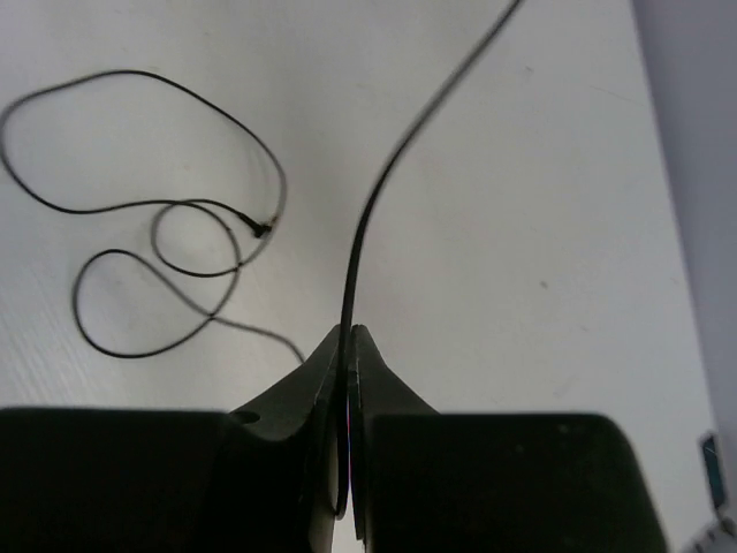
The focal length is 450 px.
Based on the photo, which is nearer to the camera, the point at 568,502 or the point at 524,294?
the point at 568,502

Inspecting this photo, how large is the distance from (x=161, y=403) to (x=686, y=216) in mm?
566

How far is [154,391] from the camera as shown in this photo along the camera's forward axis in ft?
1.01

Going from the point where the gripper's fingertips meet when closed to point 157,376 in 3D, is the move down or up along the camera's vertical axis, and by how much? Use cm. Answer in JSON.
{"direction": "down", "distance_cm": 4.7}

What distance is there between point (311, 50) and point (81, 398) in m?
0.30

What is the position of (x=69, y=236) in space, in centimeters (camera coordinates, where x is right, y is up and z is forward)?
(-19.0, 3.0, 28.4)

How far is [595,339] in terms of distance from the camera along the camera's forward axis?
0.52 m

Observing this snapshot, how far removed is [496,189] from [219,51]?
273mm

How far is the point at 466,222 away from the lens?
0.43 meters

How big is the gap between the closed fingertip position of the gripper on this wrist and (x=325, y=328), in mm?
218

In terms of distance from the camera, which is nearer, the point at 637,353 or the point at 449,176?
the point at 449,176

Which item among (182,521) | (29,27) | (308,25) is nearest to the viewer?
(182,521)

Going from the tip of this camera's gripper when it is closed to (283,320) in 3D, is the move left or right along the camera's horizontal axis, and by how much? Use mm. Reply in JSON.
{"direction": "left", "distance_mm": 59}

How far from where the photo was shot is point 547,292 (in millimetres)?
477

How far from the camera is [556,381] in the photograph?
1.600 feet

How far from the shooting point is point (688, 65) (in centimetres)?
45.7

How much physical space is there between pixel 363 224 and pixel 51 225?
21.8cm

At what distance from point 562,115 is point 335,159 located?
27.3cm

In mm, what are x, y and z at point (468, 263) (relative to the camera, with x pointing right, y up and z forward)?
(94, 19, 428)

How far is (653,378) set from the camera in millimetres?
569

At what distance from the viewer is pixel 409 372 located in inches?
15.82

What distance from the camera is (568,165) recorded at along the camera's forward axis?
19.13 inches

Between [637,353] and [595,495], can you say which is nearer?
[595,495]

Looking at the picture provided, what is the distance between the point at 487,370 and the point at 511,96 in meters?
0.27

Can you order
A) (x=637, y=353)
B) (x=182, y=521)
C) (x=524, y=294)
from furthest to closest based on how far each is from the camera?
(x=637, y=353) → (x=524, y=294) → (x=182, y=521)

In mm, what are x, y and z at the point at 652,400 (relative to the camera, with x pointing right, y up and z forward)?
(362, -149, 569)

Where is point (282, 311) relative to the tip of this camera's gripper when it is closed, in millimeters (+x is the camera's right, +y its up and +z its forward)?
(-60, -5, 199)
